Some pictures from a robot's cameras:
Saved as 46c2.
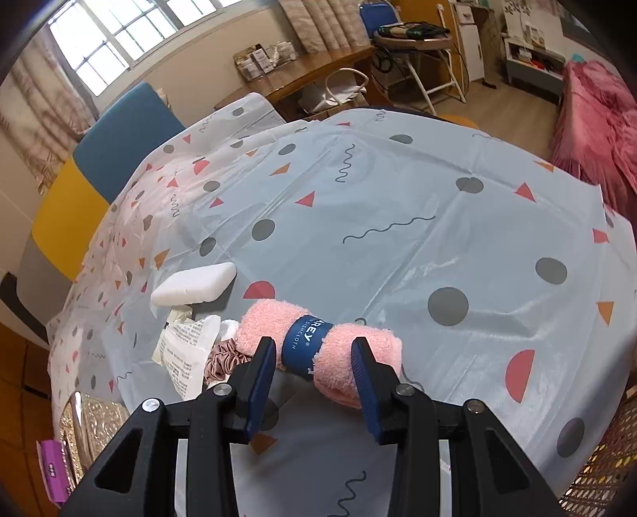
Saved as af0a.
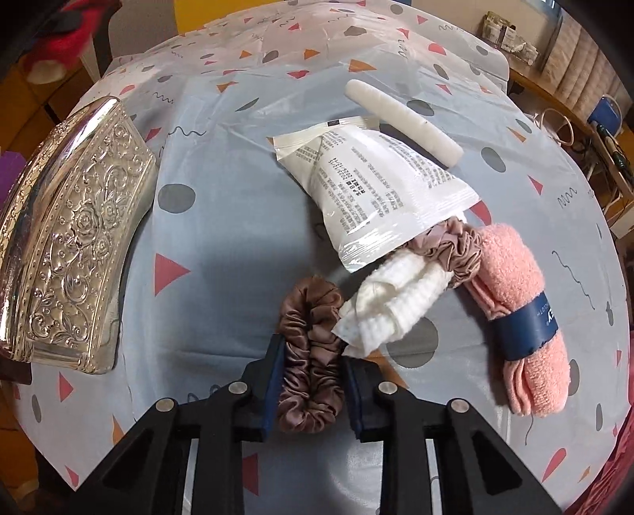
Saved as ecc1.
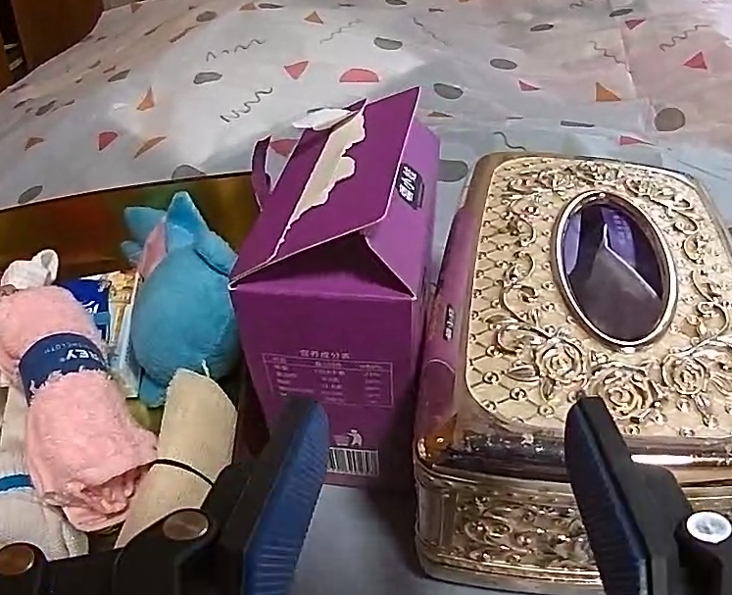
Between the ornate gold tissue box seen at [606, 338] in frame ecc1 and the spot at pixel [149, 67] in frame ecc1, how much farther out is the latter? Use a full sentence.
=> The spot at pixel [149, 67] in frame ecc1 is more remote from the camera than the ornate gold tissue box seen at [606, 338] in frame ecc1 by 17.1 in.
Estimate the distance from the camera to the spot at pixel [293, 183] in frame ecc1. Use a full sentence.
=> The spot at pixel [293, 183] in frame ecc1 sits 8.5 in from the camera.
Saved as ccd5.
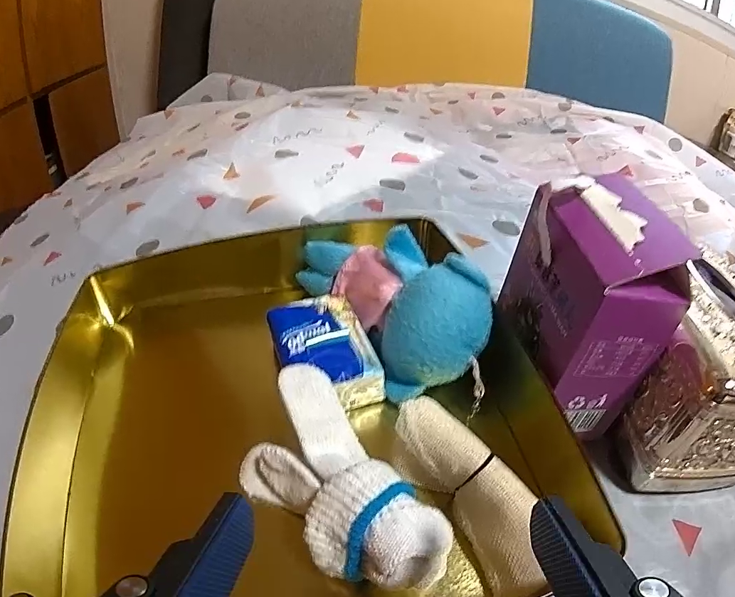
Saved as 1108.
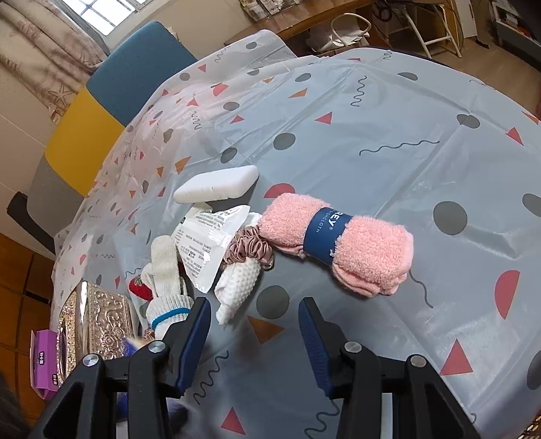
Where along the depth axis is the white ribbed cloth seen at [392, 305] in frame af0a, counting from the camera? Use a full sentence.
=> The estimated depth of the white ribbed cloth seen at [392, 305] in frame af0a from the camera is 3.7 in.
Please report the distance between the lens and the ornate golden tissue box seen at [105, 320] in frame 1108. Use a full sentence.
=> Measured from the camera, the ornate golden tissue box seen at [105, 320] in frame 1108 is 8.2 in away.
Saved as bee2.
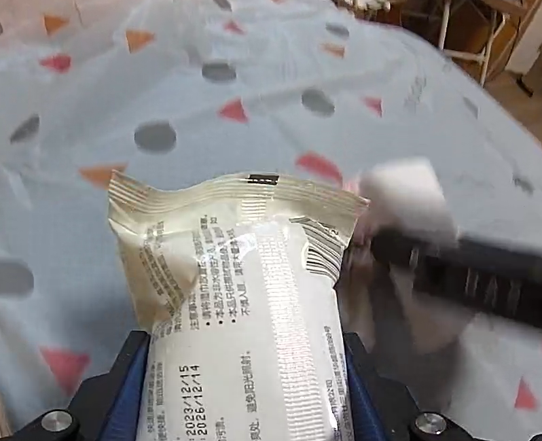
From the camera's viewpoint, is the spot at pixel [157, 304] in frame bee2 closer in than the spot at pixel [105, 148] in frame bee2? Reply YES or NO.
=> YES
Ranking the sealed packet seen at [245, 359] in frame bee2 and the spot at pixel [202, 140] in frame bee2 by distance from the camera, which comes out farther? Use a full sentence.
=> When the sealed packet seen at [245, 359] in frame bee2 and the spot at pixel [202, 140] in frame bee2 are compared by camera distance, the farther is the spot at pixel [202, 140] in frame bee2.
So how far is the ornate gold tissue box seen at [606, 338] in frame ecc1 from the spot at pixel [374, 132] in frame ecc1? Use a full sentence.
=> The distance from the ornate gold tissue box seen at [606, 338] in frame ecc1 to the spot at pixel [374, 132] in frame ecc1 is 4.3 in.
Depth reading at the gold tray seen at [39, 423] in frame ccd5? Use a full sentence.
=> The camera is separated from the gold tray seen at [39, 423] in frame ccd5 by 7.6 in.
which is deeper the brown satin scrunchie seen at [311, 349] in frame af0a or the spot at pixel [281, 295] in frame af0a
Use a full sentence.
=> Out of the brown satin scrunchie seen at [311, 349] in frame af0a and the spot at pixel [281, 295] in frame af0a, the one further from the camera is the spot at pixel [281, 295] in frame af0a.
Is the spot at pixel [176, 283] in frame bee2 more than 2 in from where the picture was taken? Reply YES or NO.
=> YES
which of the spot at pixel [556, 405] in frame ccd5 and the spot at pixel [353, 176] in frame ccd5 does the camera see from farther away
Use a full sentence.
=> Depth comparison of the spot at pixel [556, 405] in frame ccd5 and the spot at pixel [353, 176] in frame ccd5: the farther is the spot at pixel [353, 176] in frame ccd5.
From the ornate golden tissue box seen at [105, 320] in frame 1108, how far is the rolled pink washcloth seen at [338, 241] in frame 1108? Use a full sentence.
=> The rolled pink washcloth seen at [338, 241] in frame 1108 lies at a distance from the ornate golden tissue box seen at [105, 320] in frame 1108 of about 10.8 in.
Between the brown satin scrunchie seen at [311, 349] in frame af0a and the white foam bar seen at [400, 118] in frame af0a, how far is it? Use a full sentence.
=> The distance from the white foam bar seen at [400, 118] in frame af0a to the brown satin scrunchie seen at [311, 349] in frame af0a is 6.3 in.
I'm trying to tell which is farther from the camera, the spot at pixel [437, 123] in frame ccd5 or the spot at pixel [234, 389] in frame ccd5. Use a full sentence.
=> Seen from the camera, of the spot at pixel [437, 123] in frame ccd5 and the spot at pixel [234, 389] in frame ccd5 the further one is the spot at pixel [437, 123] in frame ccd5.
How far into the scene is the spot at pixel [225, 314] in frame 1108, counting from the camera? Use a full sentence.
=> The depth of the spot at pixel [225, 314] in frame 1108 is 6.6 in.
